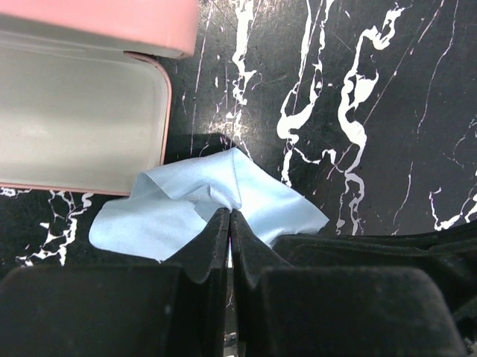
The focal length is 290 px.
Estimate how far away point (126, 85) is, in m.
0.14
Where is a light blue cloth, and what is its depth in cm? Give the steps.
Position in the image: (171, 204)
Edge pixels: (95, 219), (294, 190)
Apparent size = sqrt((294 - 95)**2 + (219 - 190)**2) = 201 px
True size ~ 12.1 cm
Distance = focal length * true size / apparent size = 290 * 12.1 / 201 = 17.5 cm
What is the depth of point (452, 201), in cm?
24.0
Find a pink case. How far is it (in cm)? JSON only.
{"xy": [85, 100], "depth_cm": 14.1}
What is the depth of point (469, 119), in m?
0.21
